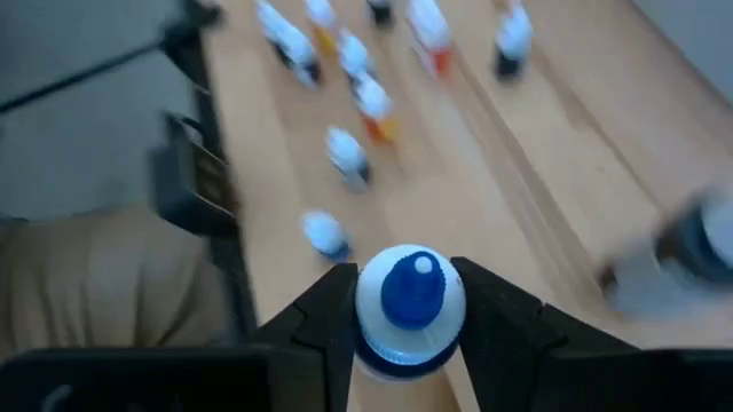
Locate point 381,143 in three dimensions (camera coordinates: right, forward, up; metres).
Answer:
(0.009, 0.249, 0.043)

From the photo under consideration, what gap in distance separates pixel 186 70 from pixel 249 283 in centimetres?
21.1

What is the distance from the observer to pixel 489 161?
228mm

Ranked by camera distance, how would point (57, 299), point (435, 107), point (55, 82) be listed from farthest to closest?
point (55, 82) > point (57, 299) > point (435, 107)

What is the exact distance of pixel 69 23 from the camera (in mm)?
1853

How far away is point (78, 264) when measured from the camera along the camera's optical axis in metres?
0.495

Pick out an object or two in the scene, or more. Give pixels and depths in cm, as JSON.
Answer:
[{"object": "blue-capped food coloring bottle", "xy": [409, 300], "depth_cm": 7.9}]

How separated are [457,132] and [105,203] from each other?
150.5 centimetres

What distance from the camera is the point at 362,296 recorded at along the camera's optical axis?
0.284 feet

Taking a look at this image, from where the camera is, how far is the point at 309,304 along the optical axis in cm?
7.4

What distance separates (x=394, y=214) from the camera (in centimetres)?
22.8

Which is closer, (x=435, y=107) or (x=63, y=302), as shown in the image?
(x=435, y=107)

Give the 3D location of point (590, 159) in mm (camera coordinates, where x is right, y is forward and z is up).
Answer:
(129, 216, 28)

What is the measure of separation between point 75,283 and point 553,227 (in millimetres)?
563

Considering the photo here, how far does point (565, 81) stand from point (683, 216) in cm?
14.3

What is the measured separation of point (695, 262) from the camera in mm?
118

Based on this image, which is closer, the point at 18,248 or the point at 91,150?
the point at 18,248

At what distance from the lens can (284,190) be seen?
0.825 ft
